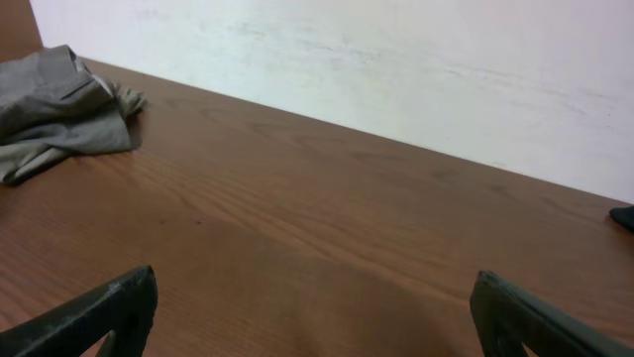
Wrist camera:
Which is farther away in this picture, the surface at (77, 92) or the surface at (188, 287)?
the surface at (77, 92)
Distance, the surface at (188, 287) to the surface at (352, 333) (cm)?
approximately 14.9 centimetres
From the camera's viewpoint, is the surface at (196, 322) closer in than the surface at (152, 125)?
yes
